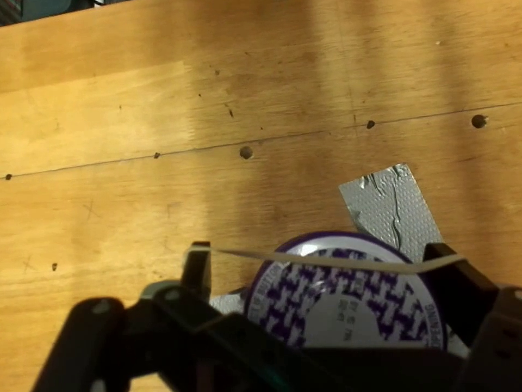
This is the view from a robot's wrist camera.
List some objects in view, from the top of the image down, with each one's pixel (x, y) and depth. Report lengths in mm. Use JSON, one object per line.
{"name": "silver duct tape", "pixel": [388, 204], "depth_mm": 271}
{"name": "purple white round container", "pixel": [300, 305], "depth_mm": 137}

